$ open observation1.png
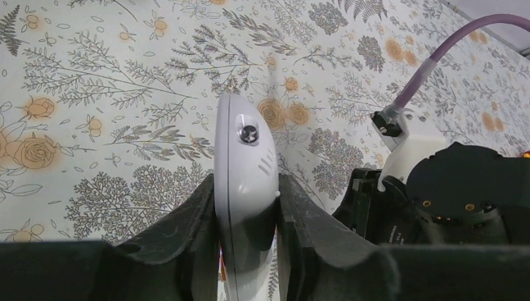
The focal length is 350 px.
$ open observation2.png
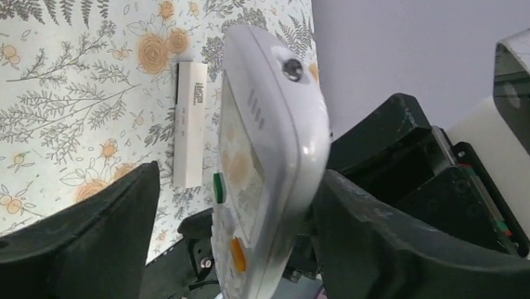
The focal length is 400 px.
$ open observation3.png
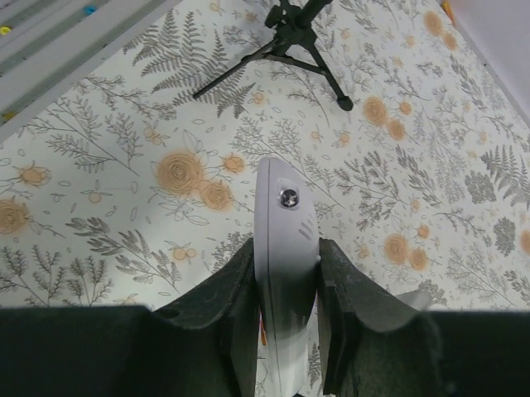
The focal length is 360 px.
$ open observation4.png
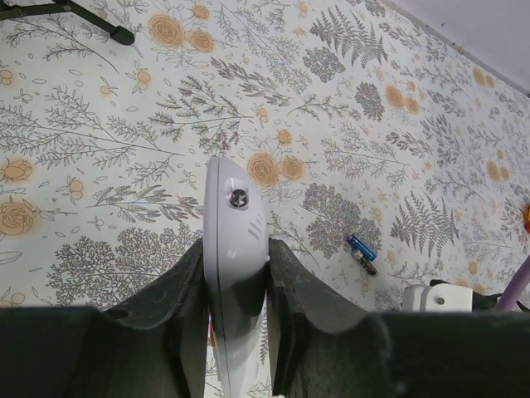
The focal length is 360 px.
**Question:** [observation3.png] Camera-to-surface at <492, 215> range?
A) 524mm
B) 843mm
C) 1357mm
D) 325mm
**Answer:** A) 524mm

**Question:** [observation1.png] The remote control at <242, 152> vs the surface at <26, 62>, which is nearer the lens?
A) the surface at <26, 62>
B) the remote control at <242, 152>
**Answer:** B) the remote control at <242, 152>

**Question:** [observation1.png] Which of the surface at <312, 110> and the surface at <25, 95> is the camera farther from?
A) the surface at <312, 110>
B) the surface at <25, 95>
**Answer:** A) the surface at <312, 110>

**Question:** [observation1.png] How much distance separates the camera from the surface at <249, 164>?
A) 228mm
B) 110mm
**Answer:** B) 110mm

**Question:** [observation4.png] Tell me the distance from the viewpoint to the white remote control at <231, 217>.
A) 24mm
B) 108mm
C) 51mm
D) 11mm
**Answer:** B) 108mm

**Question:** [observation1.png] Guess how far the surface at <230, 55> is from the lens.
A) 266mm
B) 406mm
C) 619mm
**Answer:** B) 406mm

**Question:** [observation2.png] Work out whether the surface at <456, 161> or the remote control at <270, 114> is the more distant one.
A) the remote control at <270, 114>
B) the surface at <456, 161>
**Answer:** B) the surface at <456, 161>

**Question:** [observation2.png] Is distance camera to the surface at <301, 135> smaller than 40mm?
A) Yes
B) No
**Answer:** B) No

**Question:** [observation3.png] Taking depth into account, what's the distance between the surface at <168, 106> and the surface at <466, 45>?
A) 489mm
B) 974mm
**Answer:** A) 489mm

